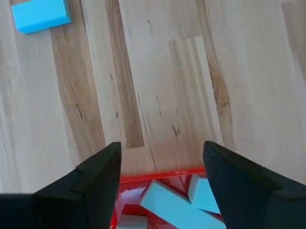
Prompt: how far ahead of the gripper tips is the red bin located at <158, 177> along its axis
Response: Approx. 0.096m.

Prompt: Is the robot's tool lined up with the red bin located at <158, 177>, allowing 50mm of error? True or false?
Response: False.

